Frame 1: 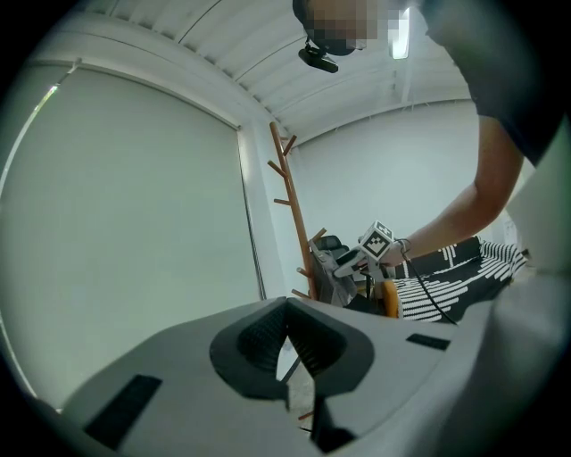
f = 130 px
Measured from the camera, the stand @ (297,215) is 0.506 m away.
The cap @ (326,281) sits 0.403 m from the camera.
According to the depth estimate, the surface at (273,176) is 1.440 m from the camera.
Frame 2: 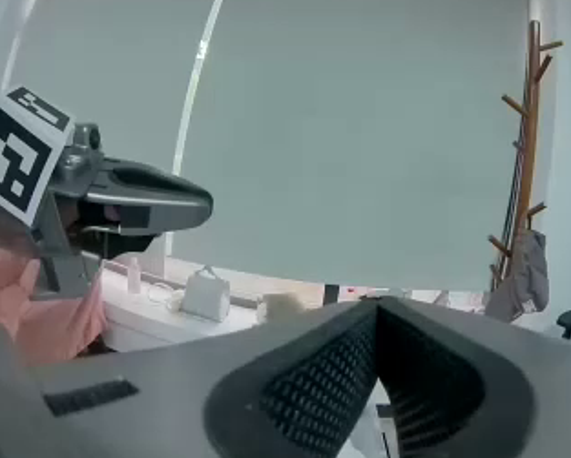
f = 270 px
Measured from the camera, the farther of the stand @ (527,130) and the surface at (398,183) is the surface at (398,183).
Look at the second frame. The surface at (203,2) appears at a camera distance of 1.313 m.
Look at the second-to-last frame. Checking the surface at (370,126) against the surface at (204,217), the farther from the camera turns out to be the surface at (370,126).
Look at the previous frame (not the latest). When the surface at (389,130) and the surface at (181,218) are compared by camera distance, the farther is the surface at (389,130).
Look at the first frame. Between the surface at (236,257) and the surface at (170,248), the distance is 0.522 m.
